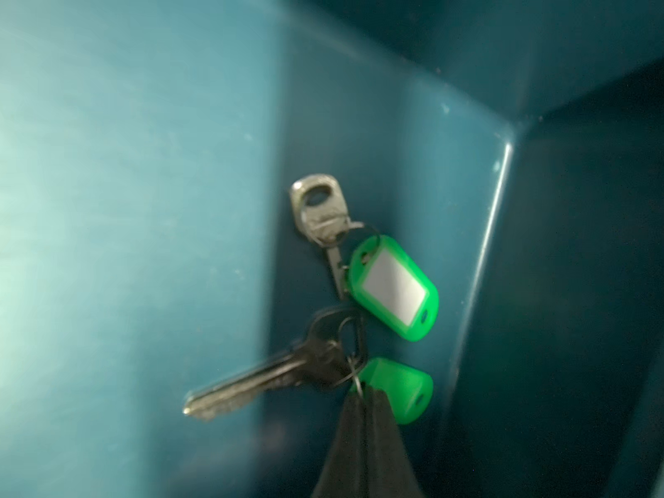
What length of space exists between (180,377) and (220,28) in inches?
3.32

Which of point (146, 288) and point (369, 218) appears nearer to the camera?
point (146, 288)

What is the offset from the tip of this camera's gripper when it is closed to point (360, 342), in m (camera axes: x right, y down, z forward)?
(0.000, -0.019, 0.011)

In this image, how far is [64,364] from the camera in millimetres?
72

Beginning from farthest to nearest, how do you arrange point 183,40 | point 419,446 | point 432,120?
point 419,446 > point 432,120 > point 183,40

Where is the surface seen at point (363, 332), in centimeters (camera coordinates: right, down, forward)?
(1.2, 3.0, 10.5)

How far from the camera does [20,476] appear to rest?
75mm

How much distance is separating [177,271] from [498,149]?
11.8 centimetres

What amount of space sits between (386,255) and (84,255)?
0.261ft

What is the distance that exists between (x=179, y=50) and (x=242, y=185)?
0.030m

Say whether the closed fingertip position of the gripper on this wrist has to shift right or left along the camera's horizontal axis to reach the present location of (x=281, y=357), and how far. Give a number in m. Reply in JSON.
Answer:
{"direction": "left", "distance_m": 0.029}

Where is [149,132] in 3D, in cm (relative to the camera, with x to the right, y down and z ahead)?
(-4.0, -2.4, 6.4)

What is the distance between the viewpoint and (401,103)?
8.4 centimetres

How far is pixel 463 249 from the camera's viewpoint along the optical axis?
0.361 ft

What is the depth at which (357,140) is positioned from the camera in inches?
3.24

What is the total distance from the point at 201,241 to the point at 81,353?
3.9 cm

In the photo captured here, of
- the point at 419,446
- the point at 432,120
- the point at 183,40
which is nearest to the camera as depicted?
the point at 183,40

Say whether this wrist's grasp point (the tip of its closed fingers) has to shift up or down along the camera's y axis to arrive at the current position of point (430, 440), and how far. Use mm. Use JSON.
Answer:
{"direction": "down", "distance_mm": 29}

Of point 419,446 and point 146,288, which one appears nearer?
point 146,288

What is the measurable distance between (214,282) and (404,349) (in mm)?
76

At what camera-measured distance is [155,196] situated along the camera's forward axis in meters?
0.066

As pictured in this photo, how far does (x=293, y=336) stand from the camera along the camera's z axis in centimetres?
10.4

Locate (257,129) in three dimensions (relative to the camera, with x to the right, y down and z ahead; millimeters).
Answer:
(-18, -28, 71)

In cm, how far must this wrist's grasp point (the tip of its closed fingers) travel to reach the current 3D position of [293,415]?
2.7

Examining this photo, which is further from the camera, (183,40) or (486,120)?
(486,120)

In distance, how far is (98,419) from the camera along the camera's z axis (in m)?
0.078

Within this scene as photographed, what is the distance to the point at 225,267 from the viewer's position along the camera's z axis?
0.080 metres
